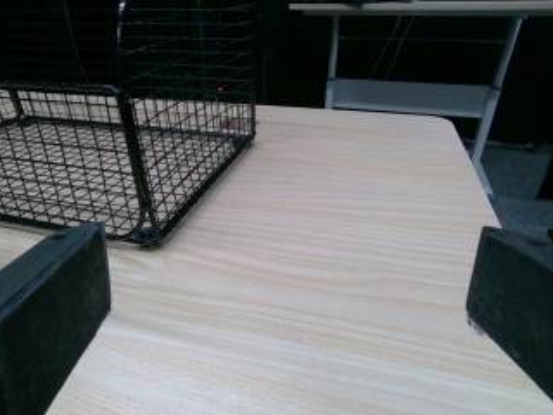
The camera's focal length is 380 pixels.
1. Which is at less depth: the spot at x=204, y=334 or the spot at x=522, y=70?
spot at x=204, y=334
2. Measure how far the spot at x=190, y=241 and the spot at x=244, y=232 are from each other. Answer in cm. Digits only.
3.7
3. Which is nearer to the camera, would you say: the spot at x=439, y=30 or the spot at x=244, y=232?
spot at x=244, y=232
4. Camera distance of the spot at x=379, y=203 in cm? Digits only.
29.7
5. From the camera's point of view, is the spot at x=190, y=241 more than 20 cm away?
Yep.
